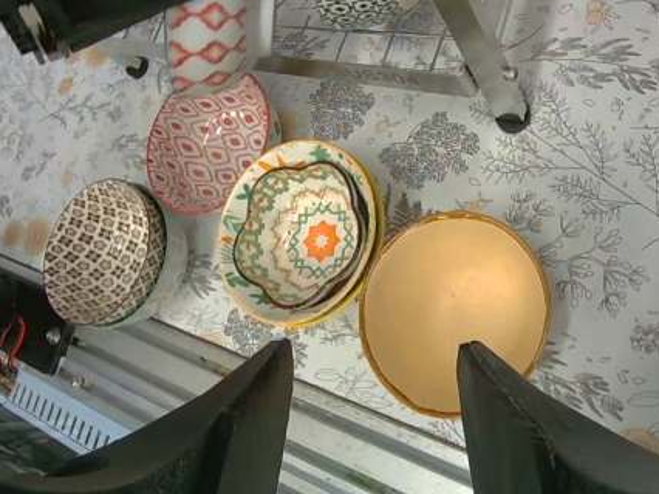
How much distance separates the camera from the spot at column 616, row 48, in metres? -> about 0.381 m
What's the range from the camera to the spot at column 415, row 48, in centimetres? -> about 45.6 cm
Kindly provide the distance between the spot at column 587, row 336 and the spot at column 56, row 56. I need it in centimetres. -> about 33.3 cm
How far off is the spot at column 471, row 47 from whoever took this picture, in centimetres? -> about 31.8 cm
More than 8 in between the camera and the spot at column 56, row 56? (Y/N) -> Y
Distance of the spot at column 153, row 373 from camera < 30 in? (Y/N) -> Y
